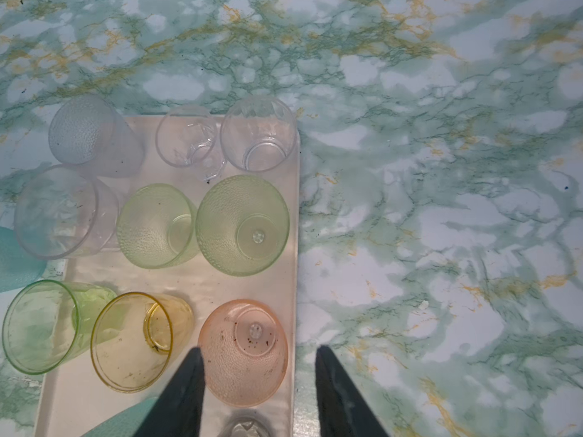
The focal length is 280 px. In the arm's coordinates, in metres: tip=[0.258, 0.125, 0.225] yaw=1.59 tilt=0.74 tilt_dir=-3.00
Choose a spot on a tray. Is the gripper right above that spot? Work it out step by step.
Tray: at (79, 402)
Where the gripper would land: (276, 308)
Gap right in the picture ≈ -0.217 m
Gap up in the picture ≈ -0.093 m
Picture right, in the arm's axes = (cos(yaw), sin(yaw)) = (cos(1.59), sin(1.59)) = (-0.019, 1.000)
Picture up, in the arm's axes = (-sin(yaw), cos(yaw)) = (-1.000, -0.019)
Move = gap right * picture right + gap up * picture up = -0.217 * (-0.019, 1.000) + (-0.093) * (-1.000, -0.019) = (0.097, -0.215) m
Target = tip + move = (0.258, 0.125) + (0.097, -0.215) = (0.355, -0.090) m
Distance to move = sqrt(0.097^2 + (-0.215)^2) = 0.236 m
Lined up (within 0.02 m)? 0.236 >= 0.02, so no
